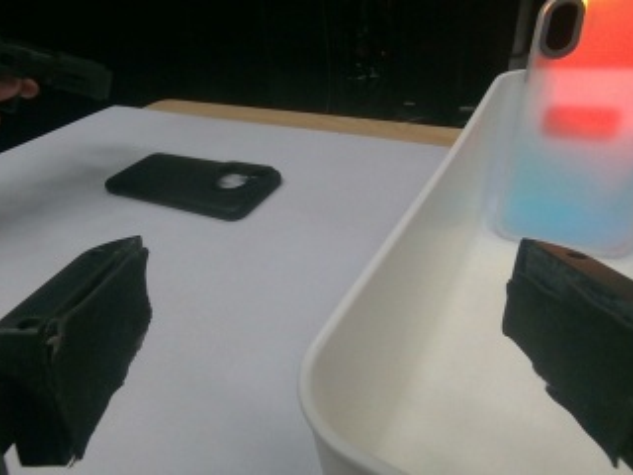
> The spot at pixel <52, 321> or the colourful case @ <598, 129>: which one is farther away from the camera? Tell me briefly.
The colourful case @ <598, 129>.
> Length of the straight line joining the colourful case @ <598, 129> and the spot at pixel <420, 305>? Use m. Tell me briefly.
~0.163 meters
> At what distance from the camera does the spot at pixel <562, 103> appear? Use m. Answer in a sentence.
It's 0.265 meters away.
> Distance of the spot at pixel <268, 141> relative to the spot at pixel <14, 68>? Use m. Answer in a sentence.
I'd say 0.243 meters.
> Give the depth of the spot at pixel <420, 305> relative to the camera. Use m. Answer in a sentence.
The depth is 0.194 meters.
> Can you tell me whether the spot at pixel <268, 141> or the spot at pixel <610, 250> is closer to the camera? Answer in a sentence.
It's the spot at pixel <610, 250>.
